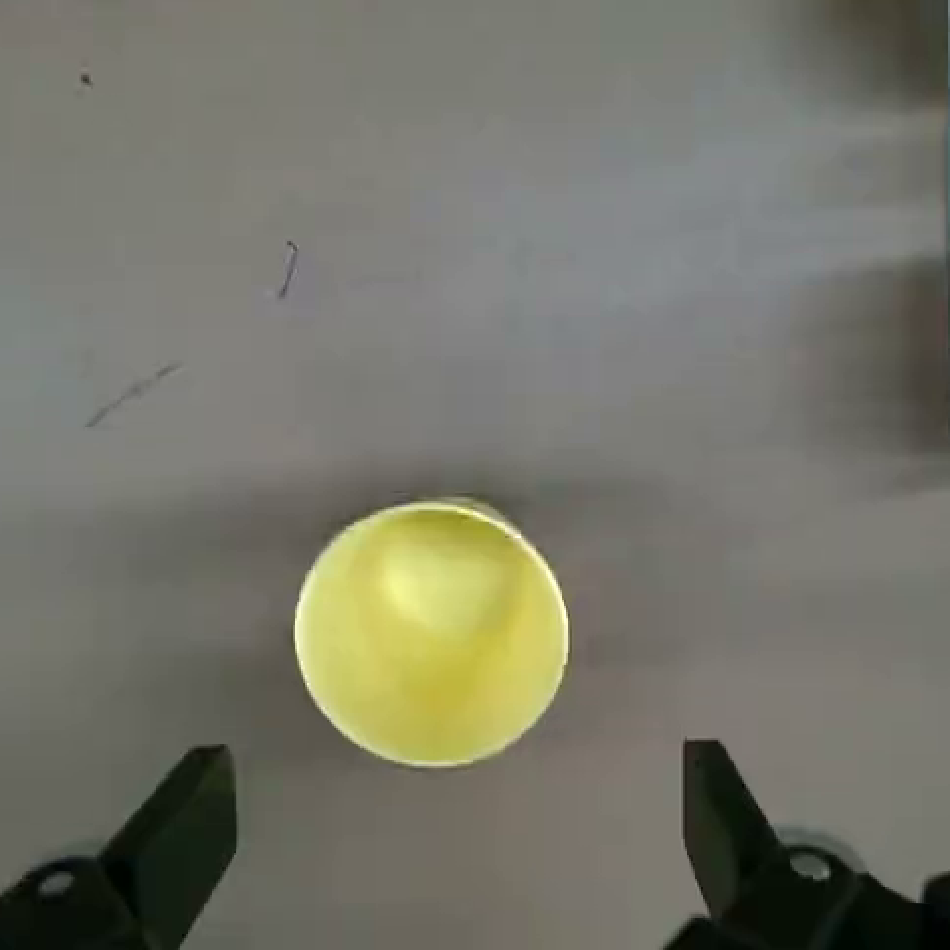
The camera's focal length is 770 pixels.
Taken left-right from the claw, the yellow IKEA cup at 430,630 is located 21 mm to the left.
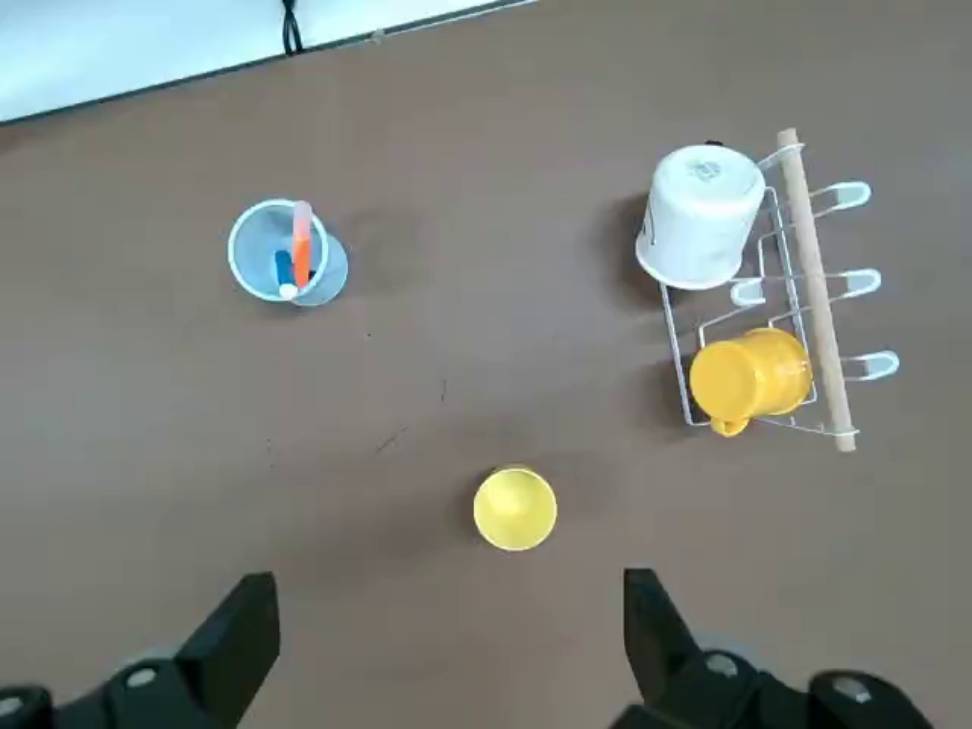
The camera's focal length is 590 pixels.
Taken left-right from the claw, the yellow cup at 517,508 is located 36 mm to the right.
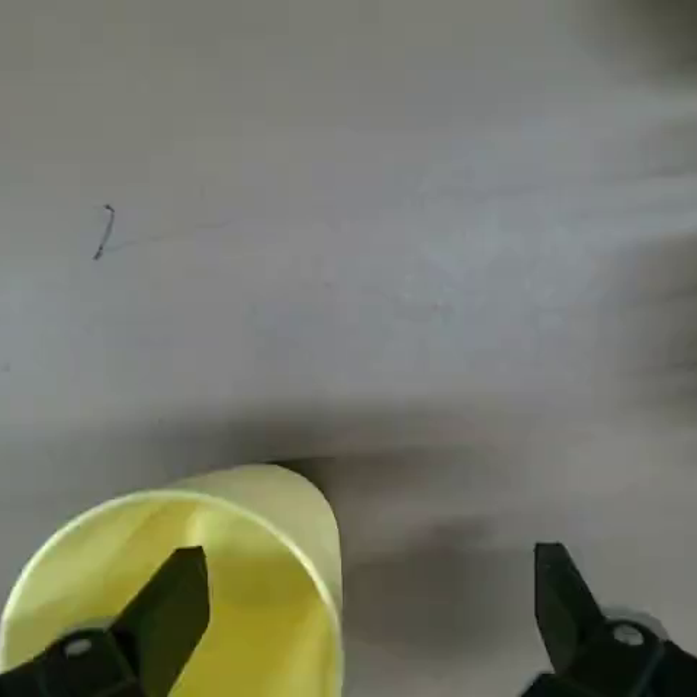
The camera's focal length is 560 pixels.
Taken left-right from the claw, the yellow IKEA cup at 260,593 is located 44 mm to the left.
